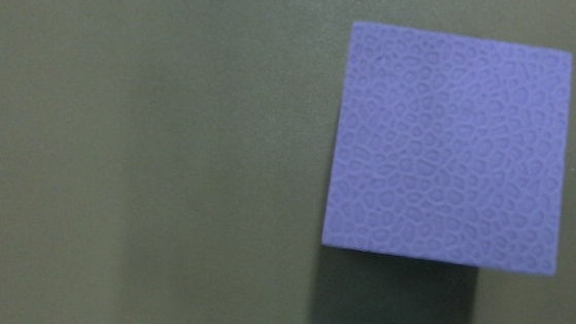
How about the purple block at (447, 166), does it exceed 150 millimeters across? nope
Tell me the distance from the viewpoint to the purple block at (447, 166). about 124 millimeters
